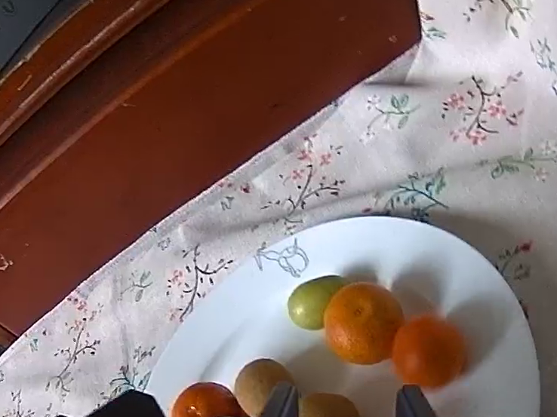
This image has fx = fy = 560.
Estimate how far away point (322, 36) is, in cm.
32.2
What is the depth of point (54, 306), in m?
0.401
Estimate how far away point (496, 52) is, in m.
0.305
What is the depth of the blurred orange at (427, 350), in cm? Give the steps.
Physical size ≈ 3.0 cm
Edge pixels: (393, 340), (468, 363)
Size in the image = √((468 − 393)² + (363 − 340)²) = 78 px
Depth = focal length × physical size ÷ size in the image = 560 × 3.0 ÷ 78 = 21.5 cm
